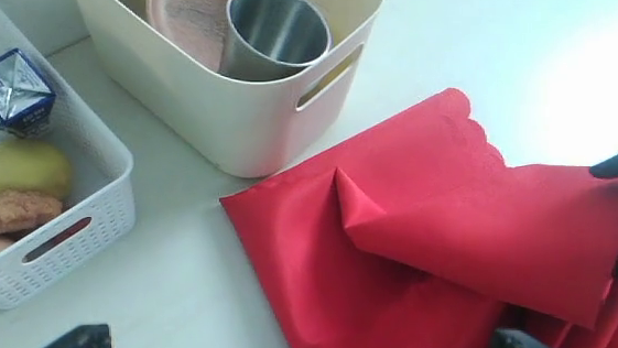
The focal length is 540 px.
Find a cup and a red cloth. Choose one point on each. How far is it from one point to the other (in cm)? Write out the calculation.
Cup: at (277, 35), depth ~ 40.5 cm
Red cloth: at (402, 245), depth ~ 40.9 cm
Offset in the image plane ~ 18.3 cm
Depth offset = 40.9 - 40.5 = 0.4 cm
Straight-line distance = sqrt(offset in the image plane**2 + depth offset**2) = sqrt(18.3**2 + 0.4**2) = 18.3 cm
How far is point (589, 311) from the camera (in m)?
0.338
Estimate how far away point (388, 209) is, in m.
0.477
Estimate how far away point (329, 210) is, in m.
0.469
